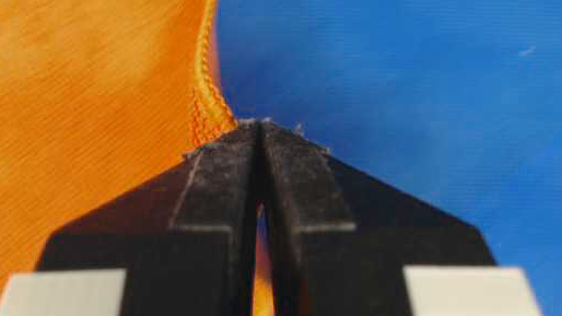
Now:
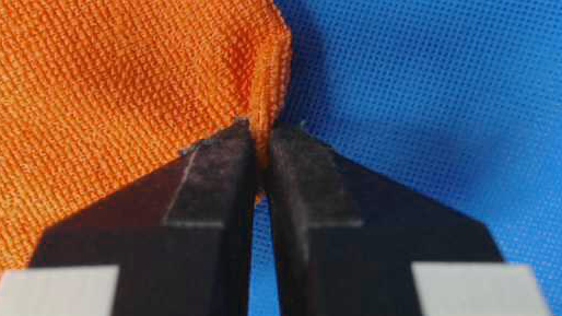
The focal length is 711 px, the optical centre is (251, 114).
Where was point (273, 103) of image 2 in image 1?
moved
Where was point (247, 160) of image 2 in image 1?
on the gripper
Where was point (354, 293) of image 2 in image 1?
on the gripper
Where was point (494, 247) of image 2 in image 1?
on the gripper
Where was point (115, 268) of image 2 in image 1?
on the gripper
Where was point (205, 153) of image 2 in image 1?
on the gripper
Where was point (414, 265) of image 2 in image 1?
on the gripper
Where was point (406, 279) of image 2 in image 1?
on the gripper
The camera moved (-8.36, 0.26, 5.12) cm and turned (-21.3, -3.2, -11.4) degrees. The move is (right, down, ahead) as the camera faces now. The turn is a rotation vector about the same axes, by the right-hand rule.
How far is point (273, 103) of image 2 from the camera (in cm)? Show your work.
Same point in image 1: it moved, so can't triangulate
Depth: about 15.0 cm
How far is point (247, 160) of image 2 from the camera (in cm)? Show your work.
Same point in image 1: it moves with the camera, so can't triangulate
Depth: about 12.9 cm
